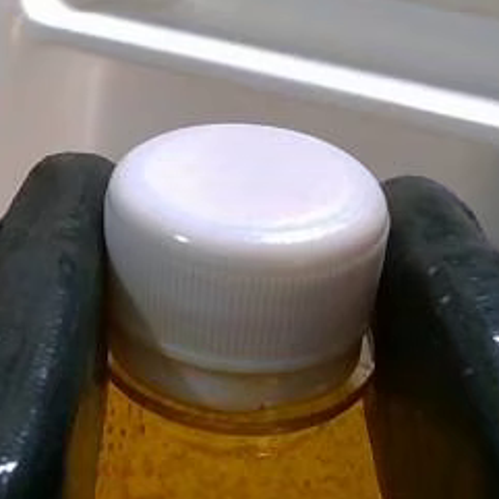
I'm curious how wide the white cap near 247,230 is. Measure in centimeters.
2.6cm
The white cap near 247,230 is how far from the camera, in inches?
3.0in
